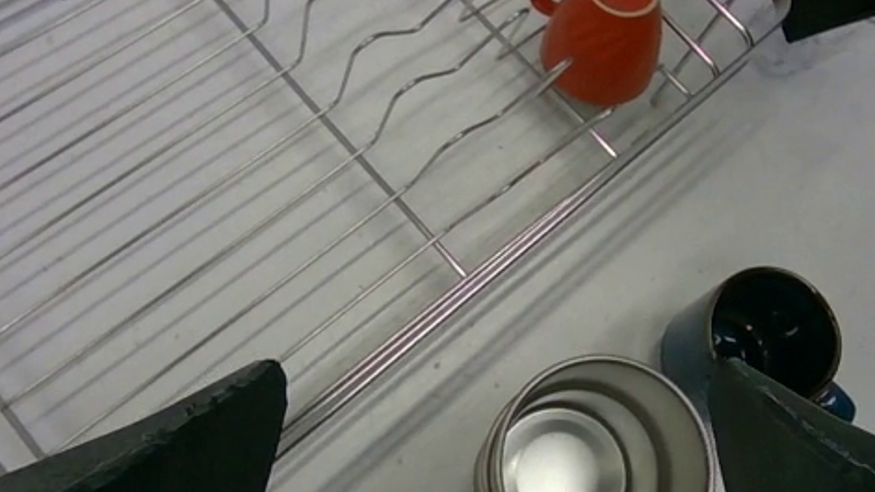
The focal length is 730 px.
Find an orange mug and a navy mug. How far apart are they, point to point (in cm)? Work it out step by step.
Orange mug: at (606, 17), depth ≈ 35.2 cm
Navy mug: at (764, 316), depth ≈ 35.6 cm
Difference across the image ≈ 16.6 cm
Depth difference = 35.6 − 35.2 = 0.4 cm
Total distance = √(difference across the image² + depth difference²) = √(16.6² + 0.4²) = 16.6 cm
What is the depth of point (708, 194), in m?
0.423
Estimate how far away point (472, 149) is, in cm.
40.6
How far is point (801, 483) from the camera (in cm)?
10.5
